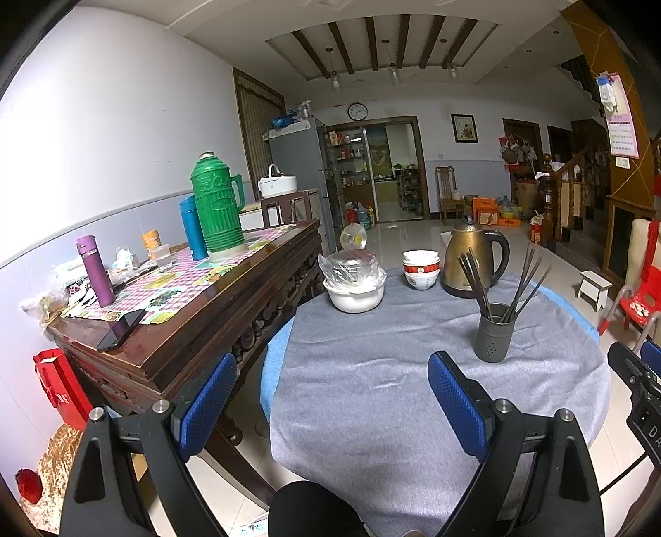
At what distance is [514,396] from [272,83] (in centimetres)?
418.4

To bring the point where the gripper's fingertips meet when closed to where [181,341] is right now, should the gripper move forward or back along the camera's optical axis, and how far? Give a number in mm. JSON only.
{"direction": "forward", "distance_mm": 220}

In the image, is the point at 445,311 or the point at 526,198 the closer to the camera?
the point at 445,311

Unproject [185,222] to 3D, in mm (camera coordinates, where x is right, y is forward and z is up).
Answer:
(-476, 722, 200)

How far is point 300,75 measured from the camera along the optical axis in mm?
2888

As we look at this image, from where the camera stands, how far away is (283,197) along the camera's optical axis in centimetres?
171.9

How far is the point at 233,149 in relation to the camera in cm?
209.1

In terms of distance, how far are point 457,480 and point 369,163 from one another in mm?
4863

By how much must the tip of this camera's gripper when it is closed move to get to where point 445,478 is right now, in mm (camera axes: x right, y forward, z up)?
(156, 107, -230)

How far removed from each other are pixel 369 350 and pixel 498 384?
28.4cm

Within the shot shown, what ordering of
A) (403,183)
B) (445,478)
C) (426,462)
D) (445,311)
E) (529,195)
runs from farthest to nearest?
(403,183)
(529,195)
(445,311)
(426,462)
(445,478)

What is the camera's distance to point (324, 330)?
63.3 centimetres

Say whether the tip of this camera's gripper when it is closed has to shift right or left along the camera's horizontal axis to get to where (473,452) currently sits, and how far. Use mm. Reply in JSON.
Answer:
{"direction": "right", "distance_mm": 51}

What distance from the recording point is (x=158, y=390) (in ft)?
0.95

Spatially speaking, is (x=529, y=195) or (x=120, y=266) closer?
(x=120, y=266)

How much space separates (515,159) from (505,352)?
5074 mm

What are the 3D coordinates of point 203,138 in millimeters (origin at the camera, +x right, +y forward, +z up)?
(-1037, 1653, 1194)

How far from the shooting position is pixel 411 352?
0.50m

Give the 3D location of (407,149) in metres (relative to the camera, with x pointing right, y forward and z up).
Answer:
(1.497, 4.227, 2.560)

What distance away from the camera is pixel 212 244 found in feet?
2.20

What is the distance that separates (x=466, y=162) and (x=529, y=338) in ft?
14.99

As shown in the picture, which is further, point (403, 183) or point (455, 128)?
point (403, 183)

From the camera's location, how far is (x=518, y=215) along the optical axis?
341.3cm

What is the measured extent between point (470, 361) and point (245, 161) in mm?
2640

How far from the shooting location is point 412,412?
1.192ft

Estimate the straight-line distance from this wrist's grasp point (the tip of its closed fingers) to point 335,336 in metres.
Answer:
0.49

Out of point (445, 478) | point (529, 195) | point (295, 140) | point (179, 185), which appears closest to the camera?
point (445, 478)
